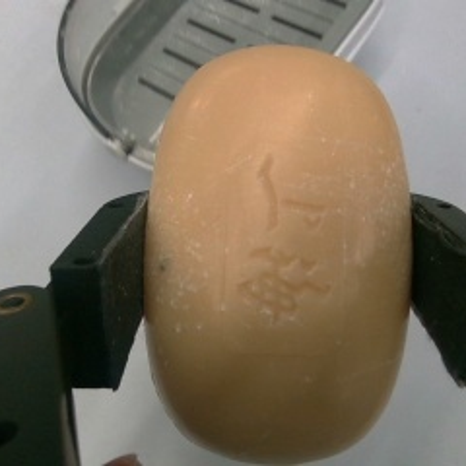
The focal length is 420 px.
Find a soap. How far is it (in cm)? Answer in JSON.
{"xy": [278, 276], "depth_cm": 7.5}
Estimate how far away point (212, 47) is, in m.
0.166
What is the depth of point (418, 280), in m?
0.090
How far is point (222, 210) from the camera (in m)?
0.077
